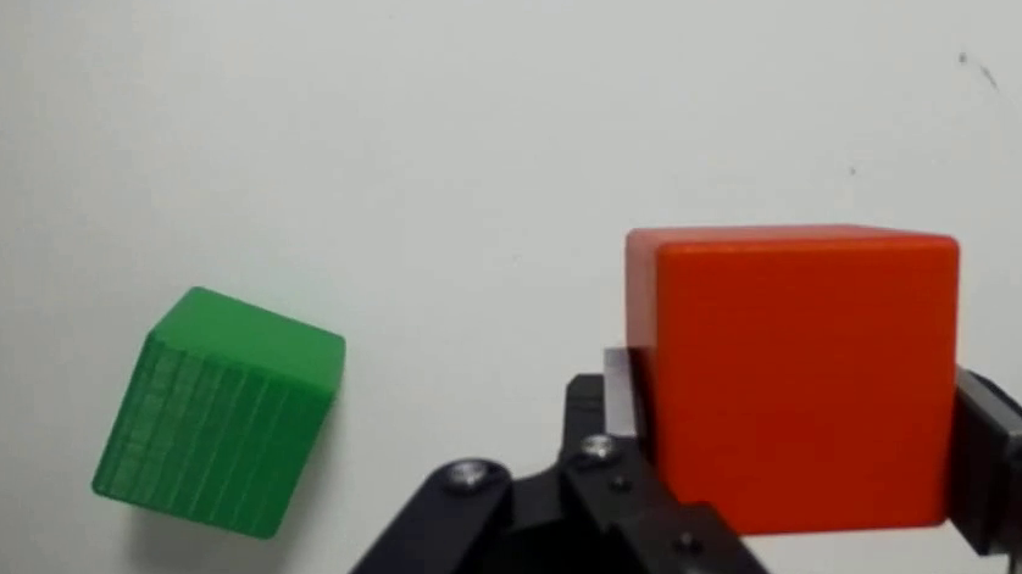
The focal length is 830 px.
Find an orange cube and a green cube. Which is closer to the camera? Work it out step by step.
Orange cube: at (807, 382), depth ~ 14.1 cm
Green cube: at (216, 418), depth ~ 22.2 cm
Compare the depths: 14.1 < 22.2
Closer to the camera: orange cube
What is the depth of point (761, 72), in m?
0.283
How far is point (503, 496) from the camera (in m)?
0.116
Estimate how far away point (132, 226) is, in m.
0.253
